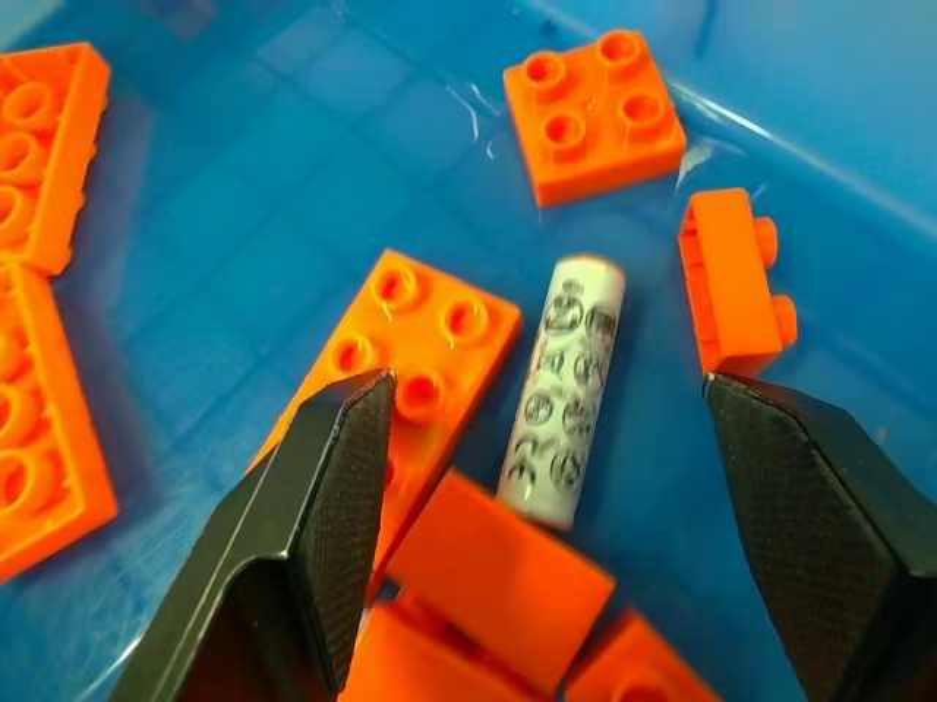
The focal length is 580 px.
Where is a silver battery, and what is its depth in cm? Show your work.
Location: (565, 391)
Edges: (532, 518), (594, 258)
Size in the image = √((594 - 532)² + (518 - 258)²) = 267 px
Real size ≈ 4.8 cm
Distance from the camera = focal length × real size / size in the image = 580 × 4.8 / 267 = 10.4 cm
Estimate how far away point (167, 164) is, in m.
0.146
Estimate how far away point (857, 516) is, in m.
0.061
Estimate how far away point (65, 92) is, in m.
0.151
